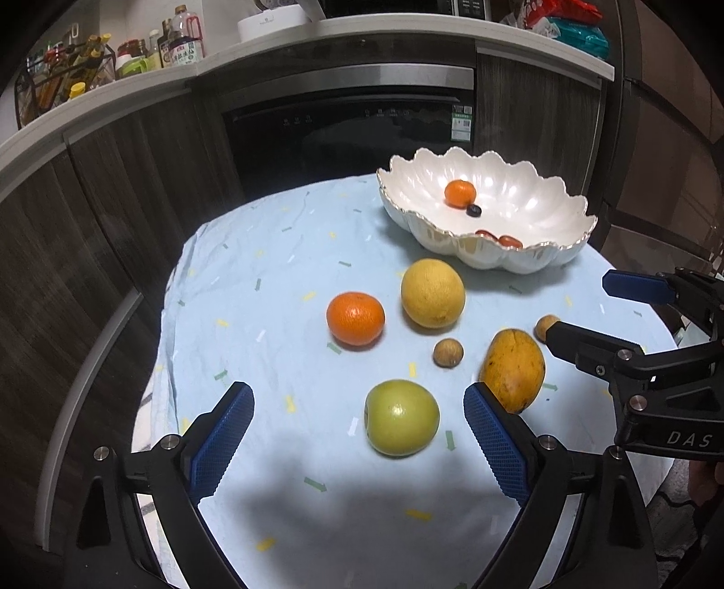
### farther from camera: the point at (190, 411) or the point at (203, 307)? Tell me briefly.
The point at (203, 307) is more distant.

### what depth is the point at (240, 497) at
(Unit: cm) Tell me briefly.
Around 14.5 centimetres.

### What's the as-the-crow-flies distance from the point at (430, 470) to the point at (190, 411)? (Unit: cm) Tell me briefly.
Around 19.1 centimetres.

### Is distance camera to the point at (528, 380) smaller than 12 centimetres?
No

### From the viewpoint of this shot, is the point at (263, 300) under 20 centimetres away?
No

